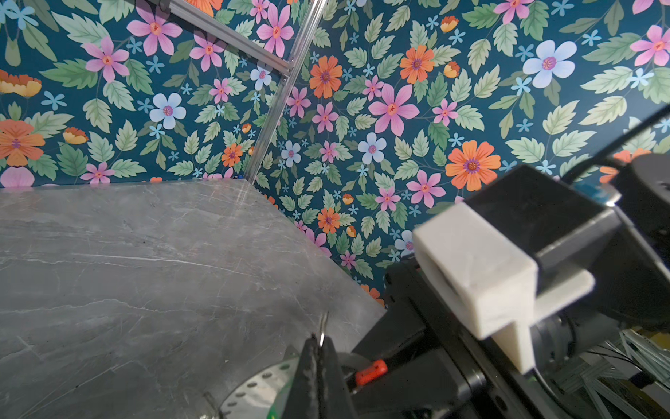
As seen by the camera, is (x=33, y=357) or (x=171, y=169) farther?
(x=171, y=169)

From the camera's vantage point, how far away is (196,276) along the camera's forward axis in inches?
18.97

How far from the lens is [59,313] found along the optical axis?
31.8 centimetres

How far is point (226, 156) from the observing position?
82.7cm

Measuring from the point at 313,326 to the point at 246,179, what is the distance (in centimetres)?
62.3

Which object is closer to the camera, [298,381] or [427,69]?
[298,381]

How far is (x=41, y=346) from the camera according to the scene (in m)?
0.28

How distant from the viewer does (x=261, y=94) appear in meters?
0.81

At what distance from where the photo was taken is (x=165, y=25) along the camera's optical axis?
500mm

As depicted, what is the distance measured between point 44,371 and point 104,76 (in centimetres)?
48.5

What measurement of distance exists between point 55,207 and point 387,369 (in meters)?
0.64

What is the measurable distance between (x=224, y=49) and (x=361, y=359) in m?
0.74

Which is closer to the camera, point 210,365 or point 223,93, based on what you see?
point 210,365

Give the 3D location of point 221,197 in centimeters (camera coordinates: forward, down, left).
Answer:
(74.1, -3.6, 35.6)

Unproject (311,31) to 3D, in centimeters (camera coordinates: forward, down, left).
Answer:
(78.3, -52.9, 7.9)

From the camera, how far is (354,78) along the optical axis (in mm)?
756

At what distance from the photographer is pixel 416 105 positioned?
691 mm
